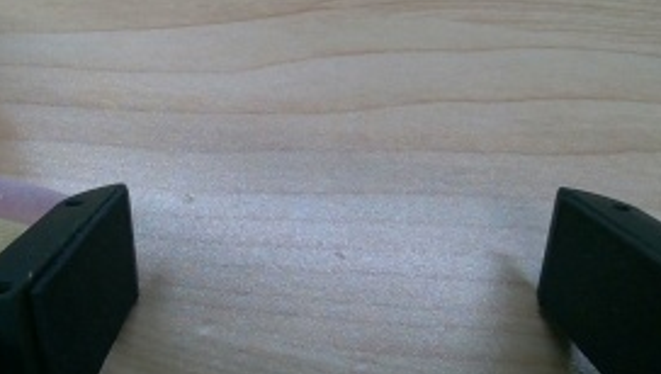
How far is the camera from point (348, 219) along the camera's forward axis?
10.7 centimetres

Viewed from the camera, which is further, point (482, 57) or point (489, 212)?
point (482, 57)

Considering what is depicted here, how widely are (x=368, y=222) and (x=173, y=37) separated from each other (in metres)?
0.067

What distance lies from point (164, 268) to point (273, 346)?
0.026m

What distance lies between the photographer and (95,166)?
10.9 centimetres

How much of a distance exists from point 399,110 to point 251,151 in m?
0.035

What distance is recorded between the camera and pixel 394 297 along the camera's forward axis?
0.100m

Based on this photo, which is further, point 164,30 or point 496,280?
point 164,30

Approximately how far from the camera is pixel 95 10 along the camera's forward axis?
0.429 feet

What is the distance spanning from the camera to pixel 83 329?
6.6cm

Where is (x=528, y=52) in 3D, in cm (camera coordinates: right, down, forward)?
(4.8, -3.3, 13.2)

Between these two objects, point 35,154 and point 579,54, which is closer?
point 35,154

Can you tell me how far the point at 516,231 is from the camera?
0.108 meters

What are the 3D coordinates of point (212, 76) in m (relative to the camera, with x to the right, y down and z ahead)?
(-0.028, -0.026, 0.123)

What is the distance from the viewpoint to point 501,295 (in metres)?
0.102

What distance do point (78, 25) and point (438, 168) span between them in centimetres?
9.4

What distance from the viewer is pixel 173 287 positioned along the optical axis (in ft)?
0.321

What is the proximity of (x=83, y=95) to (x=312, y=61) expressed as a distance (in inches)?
2.10

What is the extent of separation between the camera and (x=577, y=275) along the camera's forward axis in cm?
8.4

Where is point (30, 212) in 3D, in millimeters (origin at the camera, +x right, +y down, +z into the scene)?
(-47, 4, 80)
